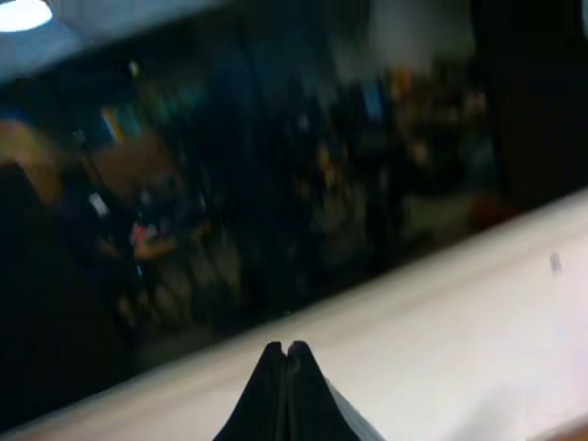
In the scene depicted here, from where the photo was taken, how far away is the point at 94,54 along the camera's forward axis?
0.51 metres

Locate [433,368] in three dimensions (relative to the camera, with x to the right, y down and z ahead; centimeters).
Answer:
(21.5, 22.8, 61.3)

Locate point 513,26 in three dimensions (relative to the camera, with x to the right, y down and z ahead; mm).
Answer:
(315, -278, 567)

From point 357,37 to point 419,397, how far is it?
0.56 m

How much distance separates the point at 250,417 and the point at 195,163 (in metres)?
0.57

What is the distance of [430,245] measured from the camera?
66.0 cm

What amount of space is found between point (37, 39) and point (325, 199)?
0.45 m

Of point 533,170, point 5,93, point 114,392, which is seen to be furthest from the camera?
point 533,170

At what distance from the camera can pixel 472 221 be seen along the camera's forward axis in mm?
673

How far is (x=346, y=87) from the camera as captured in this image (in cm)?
59.9

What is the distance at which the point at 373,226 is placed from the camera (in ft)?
2.15

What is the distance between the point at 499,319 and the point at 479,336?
0.131ft

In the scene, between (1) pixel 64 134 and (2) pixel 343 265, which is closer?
(1) pixel 64 134

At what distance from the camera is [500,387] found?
64.7cm

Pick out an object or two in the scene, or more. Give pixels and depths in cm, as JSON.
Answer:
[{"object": "white wall", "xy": [486, 308], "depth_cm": 60.1}]

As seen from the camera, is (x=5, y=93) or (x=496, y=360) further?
(x=496, y=360)

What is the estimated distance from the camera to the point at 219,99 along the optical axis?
583 mm

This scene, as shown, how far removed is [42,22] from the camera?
497mm
